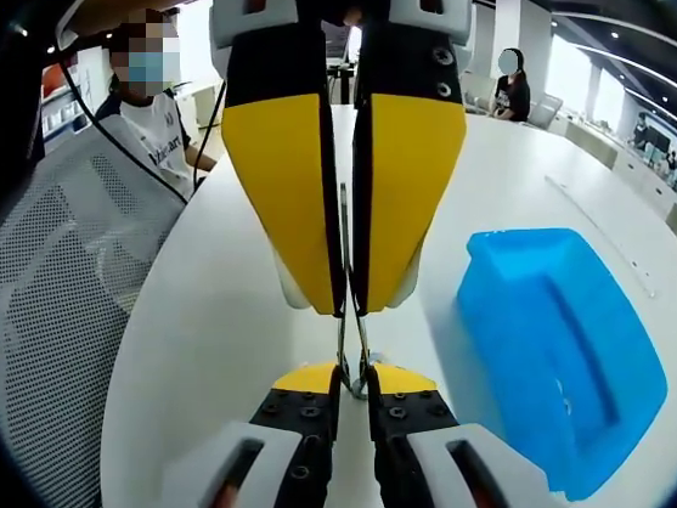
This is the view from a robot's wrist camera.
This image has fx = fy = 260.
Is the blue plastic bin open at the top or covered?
Open at the top
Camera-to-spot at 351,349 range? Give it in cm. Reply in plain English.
The depth of the spot at 351,349 is 14.8 cm.
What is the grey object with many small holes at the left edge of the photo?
It is the mesh back of a chair.
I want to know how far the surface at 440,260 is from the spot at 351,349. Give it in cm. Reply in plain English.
A straight line from the surface at 440,260 to the spot at 351,349 would be 10.6 cm long.
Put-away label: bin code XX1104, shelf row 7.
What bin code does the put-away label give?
The bin code is XX1104.
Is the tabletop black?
No, the tabletop is white.
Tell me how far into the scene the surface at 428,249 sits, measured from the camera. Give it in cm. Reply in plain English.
In camera coordinates, the surface at 428,249 has a depth of 21.0 cm.
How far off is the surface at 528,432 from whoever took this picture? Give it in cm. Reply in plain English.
Relative to the camera, the surface at 528,432 sits at a depth of 7.8 cm.
